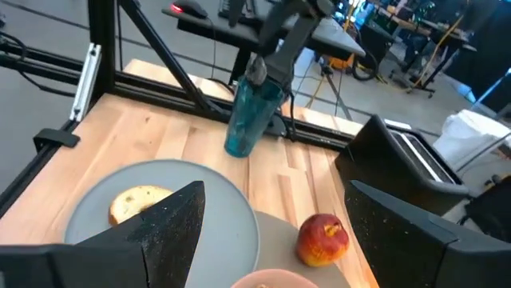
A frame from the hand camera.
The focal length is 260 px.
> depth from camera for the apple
Estimated at 0.373 m.
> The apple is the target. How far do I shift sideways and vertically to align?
Translate 0.091 m right and 0.204 m down.
